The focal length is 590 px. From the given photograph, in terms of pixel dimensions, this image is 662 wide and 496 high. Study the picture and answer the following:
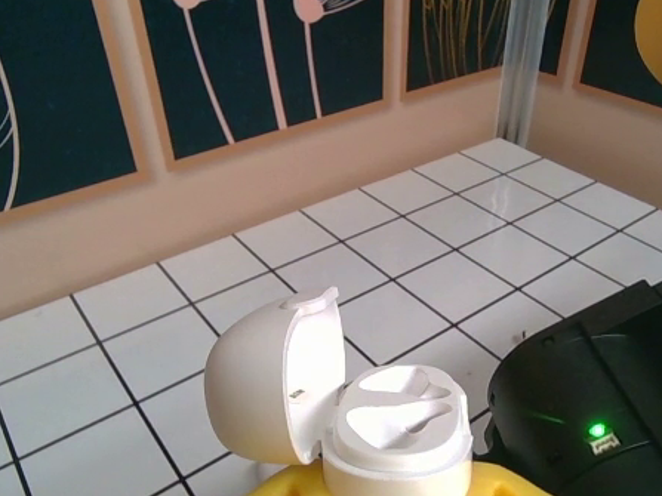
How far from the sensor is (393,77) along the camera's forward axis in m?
0.82

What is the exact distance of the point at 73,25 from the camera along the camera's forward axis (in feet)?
1.88

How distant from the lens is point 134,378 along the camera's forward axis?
0.56 m

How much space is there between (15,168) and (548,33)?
0.76 meters

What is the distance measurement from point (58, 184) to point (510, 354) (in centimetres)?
55.6

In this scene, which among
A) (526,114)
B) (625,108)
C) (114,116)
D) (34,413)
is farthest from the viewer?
(526,114)

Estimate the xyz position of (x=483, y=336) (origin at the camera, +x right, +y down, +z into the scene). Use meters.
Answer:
(0.155, 0.090, 0.581)

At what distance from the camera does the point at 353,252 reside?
716 millimetres

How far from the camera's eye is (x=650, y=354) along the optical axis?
159 mm

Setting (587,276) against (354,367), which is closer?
(354,367)

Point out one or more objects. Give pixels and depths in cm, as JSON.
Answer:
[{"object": "green light", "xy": [600, 431], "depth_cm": 15.0}]

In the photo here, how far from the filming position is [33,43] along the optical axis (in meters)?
0.56

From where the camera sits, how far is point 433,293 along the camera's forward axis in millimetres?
643

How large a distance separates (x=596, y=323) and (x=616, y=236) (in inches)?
24.36

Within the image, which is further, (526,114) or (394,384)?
(526,114)

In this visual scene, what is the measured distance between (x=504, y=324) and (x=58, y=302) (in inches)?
18.89

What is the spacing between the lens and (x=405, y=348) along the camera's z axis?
0.57 meters

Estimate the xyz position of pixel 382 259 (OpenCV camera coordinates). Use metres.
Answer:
(0.063, 0.015, 0.699)
